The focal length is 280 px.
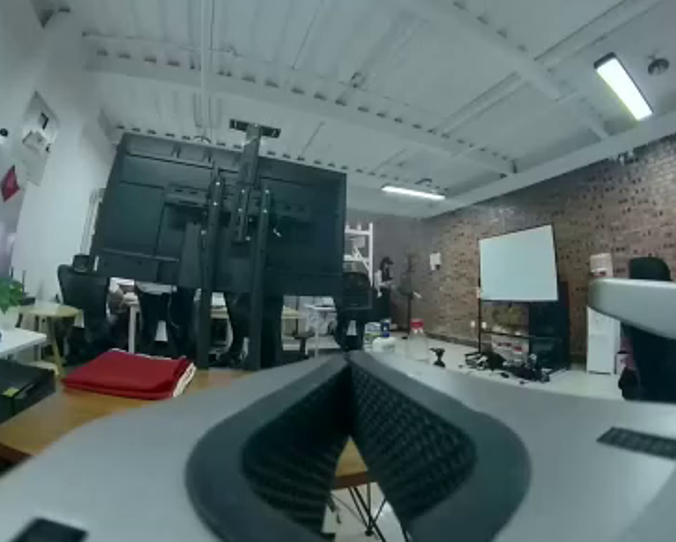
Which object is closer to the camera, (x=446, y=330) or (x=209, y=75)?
(x=209, y=75)

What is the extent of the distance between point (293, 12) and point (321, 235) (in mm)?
1863

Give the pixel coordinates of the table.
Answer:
(34, 427)

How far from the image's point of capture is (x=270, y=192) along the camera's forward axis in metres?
1.314

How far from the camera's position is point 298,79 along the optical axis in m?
2.480

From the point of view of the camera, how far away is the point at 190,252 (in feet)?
4.115

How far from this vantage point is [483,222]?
4.797 meters

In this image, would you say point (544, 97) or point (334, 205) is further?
point (544, 97)

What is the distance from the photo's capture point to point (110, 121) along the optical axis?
2986 millimetres

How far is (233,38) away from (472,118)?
2.939 meters

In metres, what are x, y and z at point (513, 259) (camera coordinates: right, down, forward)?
(2.439, -0.078, 3.567)

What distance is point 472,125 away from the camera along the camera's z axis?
10.480 feet

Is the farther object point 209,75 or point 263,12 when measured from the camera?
point 209,75

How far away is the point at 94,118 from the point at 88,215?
1.198 metres

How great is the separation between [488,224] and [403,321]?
2682 mm

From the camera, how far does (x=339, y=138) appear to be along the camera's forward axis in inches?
147.96

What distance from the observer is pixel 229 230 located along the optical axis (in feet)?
4.183

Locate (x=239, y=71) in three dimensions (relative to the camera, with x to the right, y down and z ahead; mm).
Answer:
(-1048, -1989, 2335)
